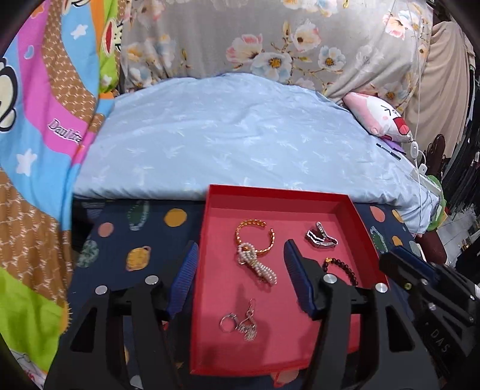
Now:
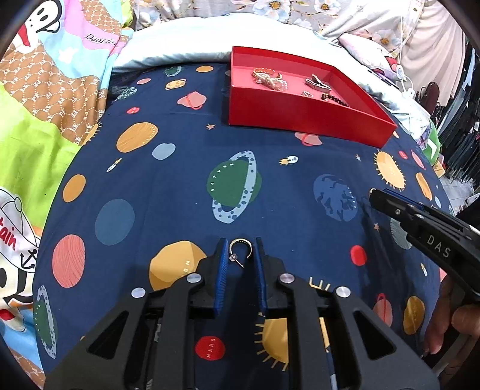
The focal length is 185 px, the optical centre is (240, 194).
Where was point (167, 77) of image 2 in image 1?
[130, 233]
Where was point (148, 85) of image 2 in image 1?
[110, 244]
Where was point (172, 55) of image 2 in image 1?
[132, 190]
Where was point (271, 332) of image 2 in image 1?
out of view
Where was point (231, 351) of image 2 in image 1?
out of view
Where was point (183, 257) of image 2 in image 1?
out of view
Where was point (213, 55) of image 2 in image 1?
[183, 196]
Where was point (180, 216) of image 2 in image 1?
out of view
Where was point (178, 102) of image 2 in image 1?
hidden
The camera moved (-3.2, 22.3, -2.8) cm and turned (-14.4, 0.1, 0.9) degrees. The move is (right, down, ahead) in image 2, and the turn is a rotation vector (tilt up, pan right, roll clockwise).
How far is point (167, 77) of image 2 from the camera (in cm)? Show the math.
Same point in image 1: (130, 233)
Lens distortion: too large to triangulate
Estimated depth ≈ 27.9 cm
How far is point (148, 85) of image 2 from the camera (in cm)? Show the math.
Same point in image 1: (110, 244)
Lens distortion: too large to triangulate
Estimated depth ≈ 26.1 cm
